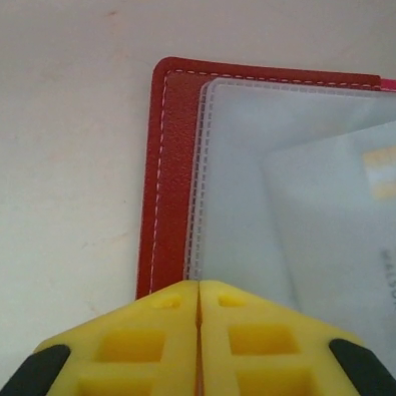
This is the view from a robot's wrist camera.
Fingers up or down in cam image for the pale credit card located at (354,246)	Up
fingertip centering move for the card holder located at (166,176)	Left: 0.8 centimeters; up: 2.5 centimeters
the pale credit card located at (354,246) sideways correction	Right: 3.5 centimeters
